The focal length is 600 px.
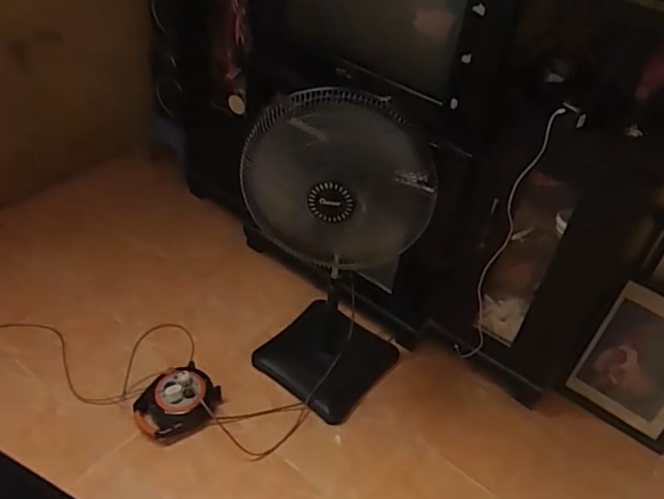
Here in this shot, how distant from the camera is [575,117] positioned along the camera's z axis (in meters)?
1.329

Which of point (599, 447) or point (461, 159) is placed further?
point (599, 447)

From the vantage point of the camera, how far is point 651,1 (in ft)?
3.687

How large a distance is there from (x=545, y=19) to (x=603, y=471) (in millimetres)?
1218

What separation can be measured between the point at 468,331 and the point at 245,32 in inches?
43.07

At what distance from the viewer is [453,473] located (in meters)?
1.698

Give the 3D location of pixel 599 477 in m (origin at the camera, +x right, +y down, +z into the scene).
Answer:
(0.741, 0.633, 1.663)

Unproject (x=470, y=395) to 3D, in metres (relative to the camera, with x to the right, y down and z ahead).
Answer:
(0.427, 0.450, 1.850)

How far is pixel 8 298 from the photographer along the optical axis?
2.082 meters

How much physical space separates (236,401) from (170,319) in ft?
1.445

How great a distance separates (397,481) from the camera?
167.9 cm

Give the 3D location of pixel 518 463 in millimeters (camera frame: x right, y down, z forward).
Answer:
(531, 610, 1711)

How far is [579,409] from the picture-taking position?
1.817 meters

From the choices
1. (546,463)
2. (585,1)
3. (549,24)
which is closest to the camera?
(585,1)

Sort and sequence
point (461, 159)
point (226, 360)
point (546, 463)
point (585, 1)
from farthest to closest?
1. point (226, 360)
2. point (546, 463)
3. point (461, 159)
4. point (585, 1)

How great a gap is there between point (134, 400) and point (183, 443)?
0.196 metres

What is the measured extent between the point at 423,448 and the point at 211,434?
60.8cm

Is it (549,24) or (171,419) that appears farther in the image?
(171,419)

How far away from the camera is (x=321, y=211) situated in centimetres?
124.7

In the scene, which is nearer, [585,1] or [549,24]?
[585,1]

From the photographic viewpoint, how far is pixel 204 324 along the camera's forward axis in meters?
2.011

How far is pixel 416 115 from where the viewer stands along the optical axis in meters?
1.479

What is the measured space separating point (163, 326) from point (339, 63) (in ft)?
3.359
